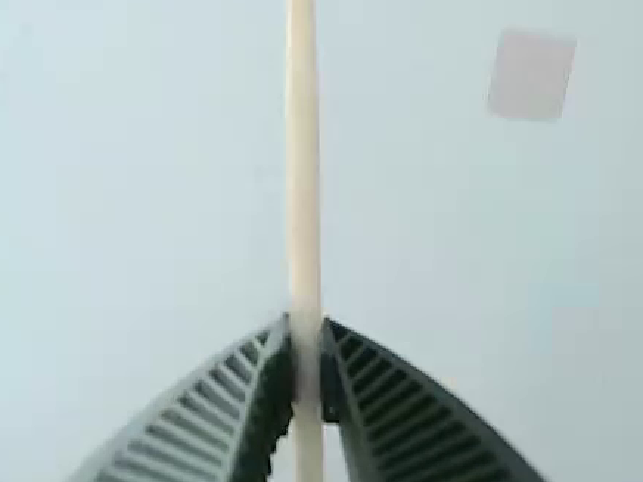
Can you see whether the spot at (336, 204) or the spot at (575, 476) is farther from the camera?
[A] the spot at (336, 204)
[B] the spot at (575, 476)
B
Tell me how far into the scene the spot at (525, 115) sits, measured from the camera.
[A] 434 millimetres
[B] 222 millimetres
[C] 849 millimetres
A
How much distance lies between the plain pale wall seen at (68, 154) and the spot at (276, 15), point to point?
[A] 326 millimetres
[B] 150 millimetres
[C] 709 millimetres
B
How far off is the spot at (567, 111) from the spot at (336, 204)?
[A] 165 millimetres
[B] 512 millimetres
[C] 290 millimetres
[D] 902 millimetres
A
